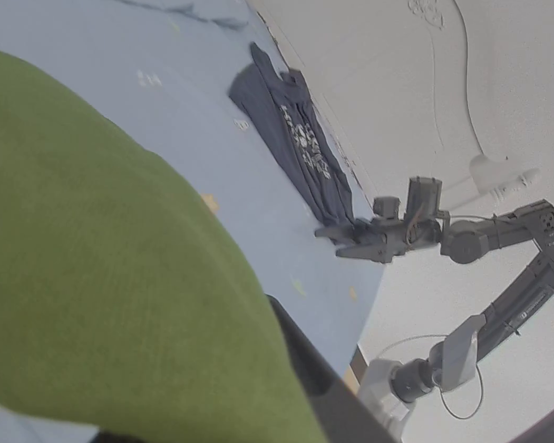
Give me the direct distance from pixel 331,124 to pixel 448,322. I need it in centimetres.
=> ~92.0 centimetres.
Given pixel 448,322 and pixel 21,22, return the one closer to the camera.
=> Pixel 21,22.
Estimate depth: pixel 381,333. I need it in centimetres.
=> ~117.9 centimetres.
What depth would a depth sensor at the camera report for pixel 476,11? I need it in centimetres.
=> ~63.1 centimetres.
